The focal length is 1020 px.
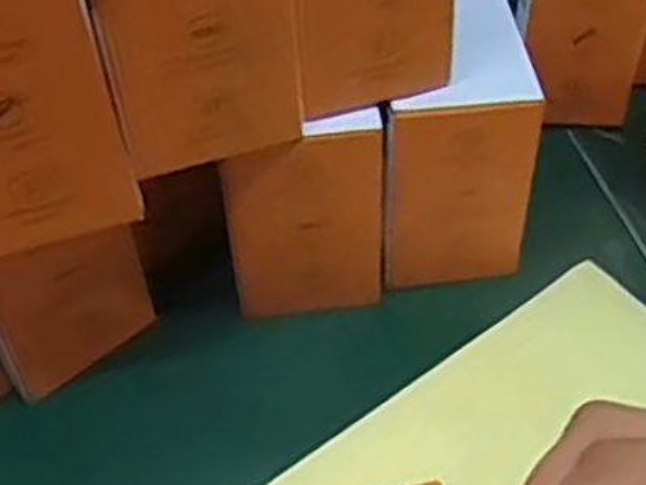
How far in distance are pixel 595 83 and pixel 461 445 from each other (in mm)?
205

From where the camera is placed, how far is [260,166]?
1.312 feet

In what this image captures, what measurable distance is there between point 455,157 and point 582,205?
11.9 centimetres

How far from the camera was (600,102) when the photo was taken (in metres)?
0.529

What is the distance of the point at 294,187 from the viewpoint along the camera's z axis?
40.9cm

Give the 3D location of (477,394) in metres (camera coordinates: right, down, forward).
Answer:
(0.070, 0.069, 0.454)

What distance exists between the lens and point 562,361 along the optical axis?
0.461 meters

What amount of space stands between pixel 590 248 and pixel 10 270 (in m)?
0.263

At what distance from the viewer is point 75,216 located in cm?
35.2

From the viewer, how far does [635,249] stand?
1.605 feet

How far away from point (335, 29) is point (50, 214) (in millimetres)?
115

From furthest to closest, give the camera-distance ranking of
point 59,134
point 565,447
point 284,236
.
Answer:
1. point 284,236
2. point 59,134
3. point 565,447

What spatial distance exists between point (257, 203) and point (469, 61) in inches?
4.38

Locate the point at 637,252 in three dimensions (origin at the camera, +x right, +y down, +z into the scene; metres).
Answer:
(0.155, 0.005, 0.488)

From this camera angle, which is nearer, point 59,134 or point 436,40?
point 59,134

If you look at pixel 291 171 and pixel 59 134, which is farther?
pixel 291 171

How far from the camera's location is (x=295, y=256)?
17.24 inches

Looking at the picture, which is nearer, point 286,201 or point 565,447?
point 565,447

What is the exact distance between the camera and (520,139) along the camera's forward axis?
414mm

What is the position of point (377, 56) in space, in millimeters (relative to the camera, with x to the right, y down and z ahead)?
(20, -69, 380)

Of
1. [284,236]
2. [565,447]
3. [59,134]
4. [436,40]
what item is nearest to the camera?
[565,447]

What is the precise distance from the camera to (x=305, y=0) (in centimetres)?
34.9
